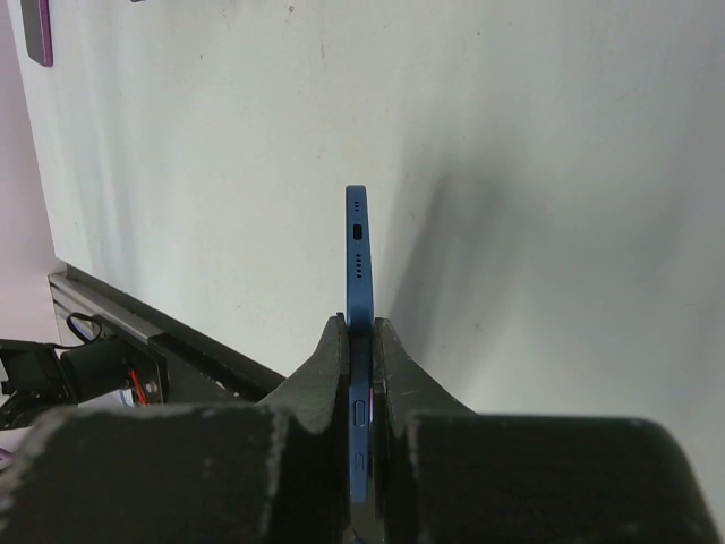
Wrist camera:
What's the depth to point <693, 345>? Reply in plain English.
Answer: Depth: 16.0 cm.
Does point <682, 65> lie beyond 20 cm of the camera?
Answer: no
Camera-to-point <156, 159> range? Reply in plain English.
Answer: It's about 40.8 cm away.
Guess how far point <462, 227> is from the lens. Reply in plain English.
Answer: 21.3 cm or so.
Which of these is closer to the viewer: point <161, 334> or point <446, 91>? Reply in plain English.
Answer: Point <446, 91>.
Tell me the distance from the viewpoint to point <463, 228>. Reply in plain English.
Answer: Maybe 21.3 cm.
